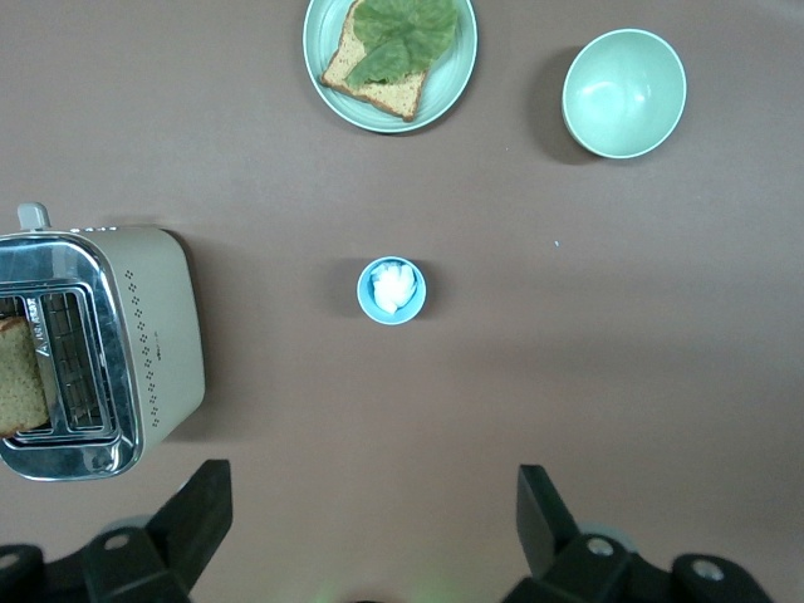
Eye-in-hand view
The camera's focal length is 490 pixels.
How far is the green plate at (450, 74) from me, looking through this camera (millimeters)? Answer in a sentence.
In this image, the depth of the green plate at (450, 74) is roughly 570 millimeters.
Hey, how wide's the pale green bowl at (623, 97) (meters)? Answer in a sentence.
The estimated width of the pale green bowl at (623, 97) is 0.133 meters.
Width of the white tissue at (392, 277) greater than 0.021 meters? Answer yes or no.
Yes.
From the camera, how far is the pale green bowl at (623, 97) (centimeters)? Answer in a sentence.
Seen from the camera, the pale green bowl at (623, 97) lies at a depth of 56.9 centimeters.
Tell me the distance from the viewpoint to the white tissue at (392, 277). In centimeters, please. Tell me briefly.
The depth of the white tissue at (392, 277) is 58.3 centimeters.
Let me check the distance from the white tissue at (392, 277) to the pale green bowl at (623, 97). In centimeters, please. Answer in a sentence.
Going straight from the white tissue at (392, 277) to the pale green bowl at (623, 97) covers 34.5 centimeters.
